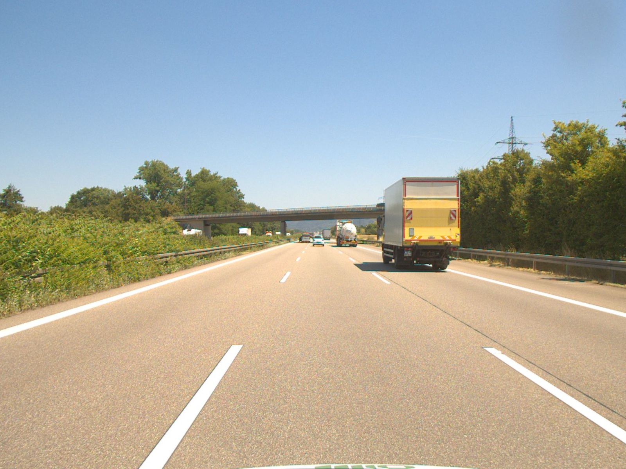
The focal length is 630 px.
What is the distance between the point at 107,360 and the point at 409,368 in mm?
3618

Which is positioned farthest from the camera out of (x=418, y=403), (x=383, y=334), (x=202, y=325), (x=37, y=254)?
(x=37, y=254)

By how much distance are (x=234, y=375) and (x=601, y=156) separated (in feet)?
84.0

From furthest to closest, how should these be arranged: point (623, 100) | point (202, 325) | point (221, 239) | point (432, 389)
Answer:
point (221, 239)
point (623, 100)
point (202, 325)
point (432, 389)

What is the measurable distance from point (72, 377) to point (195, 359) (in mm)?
1480

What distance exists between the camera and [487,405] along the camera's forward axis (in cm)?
568

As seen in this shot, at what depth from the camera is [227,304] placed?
45.6ft

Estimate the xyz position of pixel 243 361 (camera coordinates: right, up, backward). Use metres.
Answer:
(-0.85, -1.48, -7.77)

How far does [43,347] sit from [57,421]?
3.59m

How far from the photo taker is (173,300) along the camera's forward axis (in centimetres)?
1459

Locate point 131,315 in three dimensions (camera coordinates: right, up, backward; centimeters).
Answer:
(-340, -144, -1195)

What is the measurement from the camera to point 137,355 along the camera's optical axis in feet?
26.3

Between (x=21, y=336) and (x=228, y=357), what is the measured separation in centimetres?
354

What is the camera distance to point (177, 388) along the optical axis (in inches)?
249

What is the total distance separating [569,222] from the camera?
31.5m

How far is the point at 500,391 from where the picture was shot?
6.24 meters

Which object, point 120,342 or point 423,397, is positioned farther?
point 120,342

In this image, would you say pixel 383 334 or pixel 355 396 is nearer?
pixel 355 396

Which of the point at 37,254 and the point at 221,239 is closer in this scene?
the point at 37,254

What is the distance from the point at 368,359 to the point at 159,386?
8.53ft

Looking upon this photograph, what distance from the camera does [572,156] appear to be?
29840 millimetres

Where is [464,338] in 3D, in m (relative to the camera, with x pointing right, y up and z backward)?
(2.27, -1.48, -9.41)

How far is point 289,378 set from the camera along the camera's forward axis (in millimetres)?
6748
